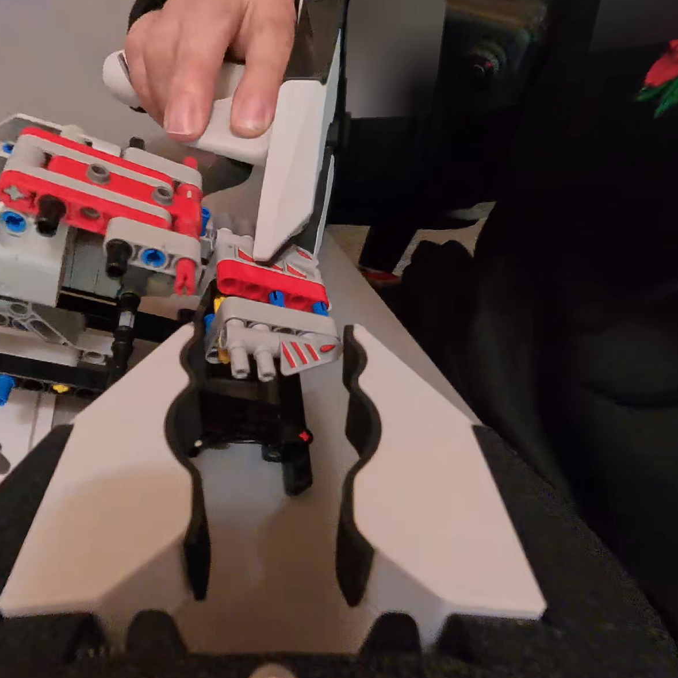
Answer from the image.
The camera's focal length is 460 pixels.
What's the depth of the point at 170,497 in this frame?
Answer: 7.3 cm
Which is nearer to us in this shot, the point at 2,426 or the point at 653,297?
Answer: the point at 2,426
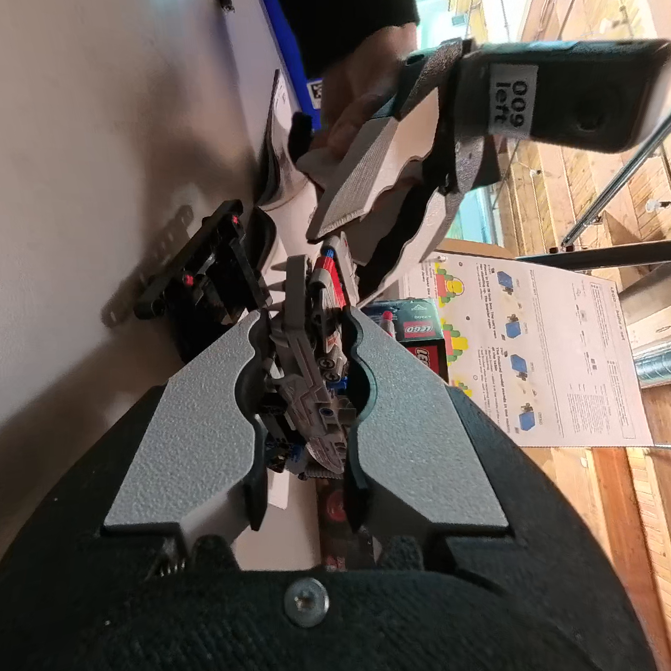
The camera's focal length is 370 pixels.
What's the depth of the instruction sheet located at 533,356 in this frame?
Answer: 57.2 cm
Which is nearer to us in this shot, the model located at 308,380 or the point at 670,211?
Answer: the model located at 308,380
